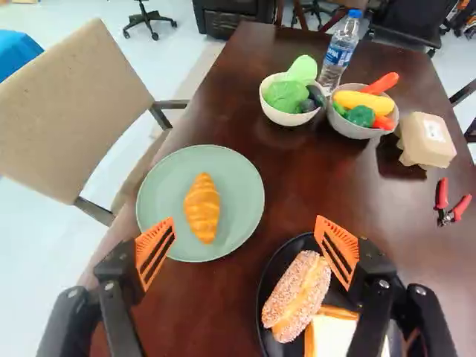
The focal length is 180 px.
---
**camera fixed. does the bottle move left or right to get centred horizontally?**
left

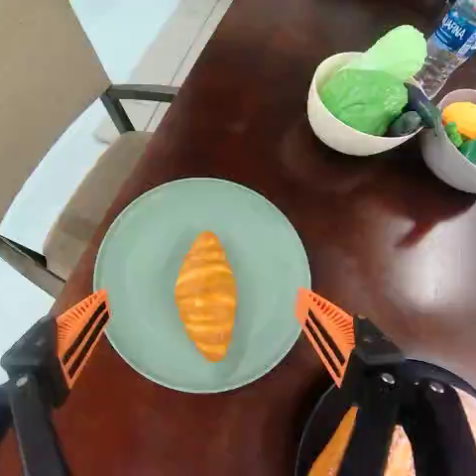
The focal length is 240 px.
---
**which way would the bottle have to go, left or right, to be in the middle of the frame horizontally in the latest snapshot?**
left

